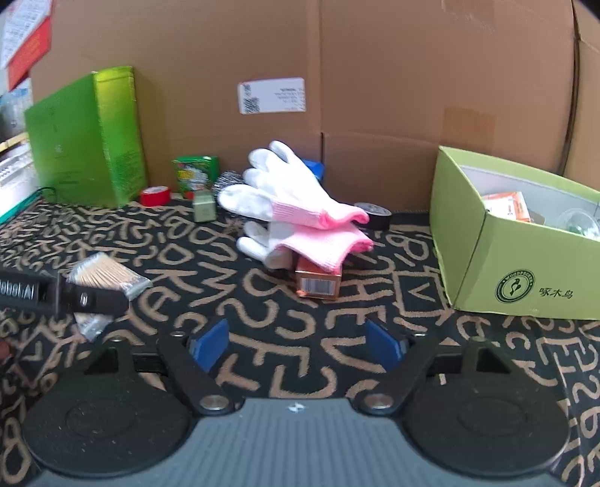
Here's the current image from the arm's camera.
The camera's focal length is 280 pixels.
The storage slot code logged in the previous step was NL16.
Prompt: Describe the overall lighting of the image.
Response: Bright and fairly even

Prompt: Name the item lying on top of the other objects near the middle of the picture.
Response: It is a pair of white work gloves with pink cuffs.

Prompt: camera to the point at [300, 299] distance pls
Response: 0.205 m

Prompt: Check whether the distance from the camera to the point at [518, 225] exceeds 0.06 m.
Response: yes

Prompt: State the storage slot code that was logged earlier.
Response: NL16

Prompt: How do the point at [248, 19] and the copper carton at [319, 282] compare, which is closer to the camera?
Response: the copper carton at [319, 282]

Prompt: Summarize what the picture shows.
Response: A gripper faces a table with a black letter-patterned cloth holding gloves, green boxes, tape rolls and a bag of thin sticks, with cardboard behind.

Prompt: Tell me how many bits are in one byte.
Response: Eight bits

